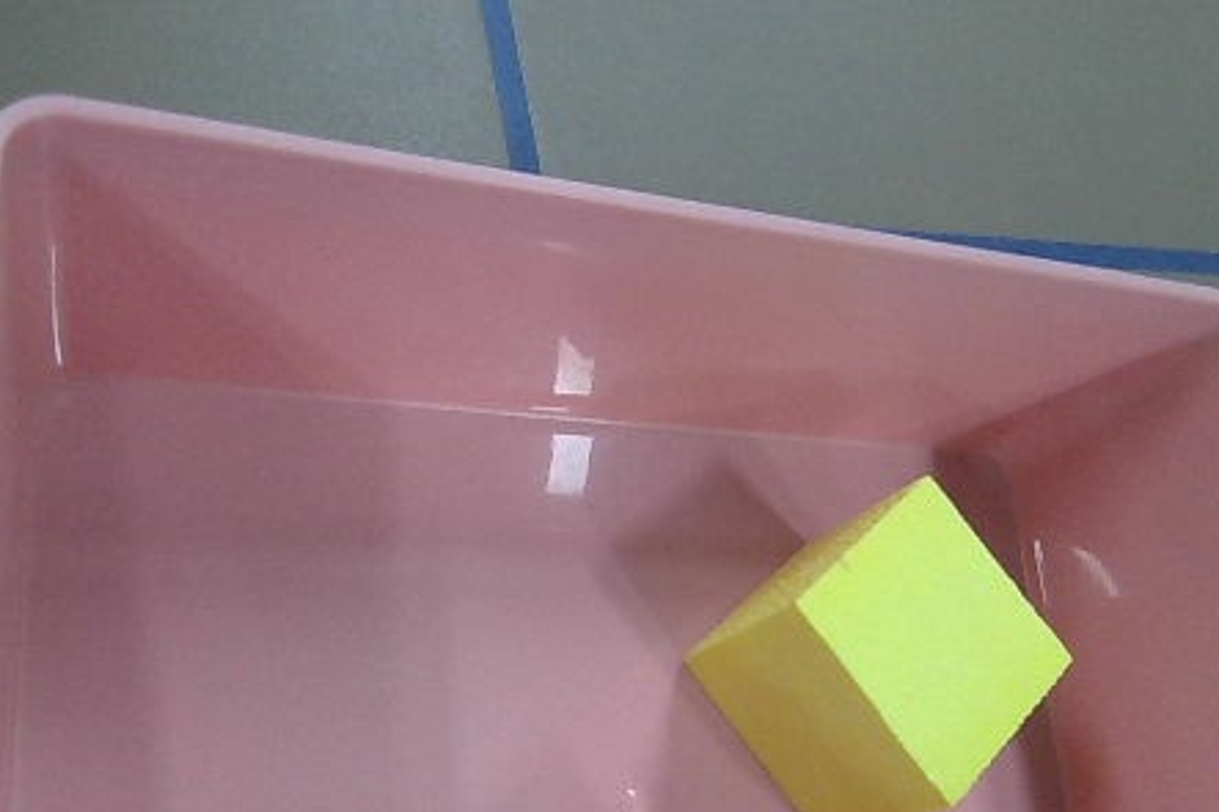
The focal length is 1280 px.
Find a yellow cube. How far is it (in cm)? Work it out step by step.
Location: (887, 659)
Edge pixels: (762, 764), (1009, 575)
Size in pixels = sqrt((1009 - 762)^2 + (764 - 575)^2) = 311 px
Actual size ≈ 8.3 cm
Distance from the camera = focal length * actual size / size in pixels = 1280 * 8.3 / 311 = 34.2 cm
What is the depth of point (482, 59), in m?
0.400
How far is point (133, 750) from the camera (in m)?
0.291
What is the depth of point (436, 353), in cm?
31.8
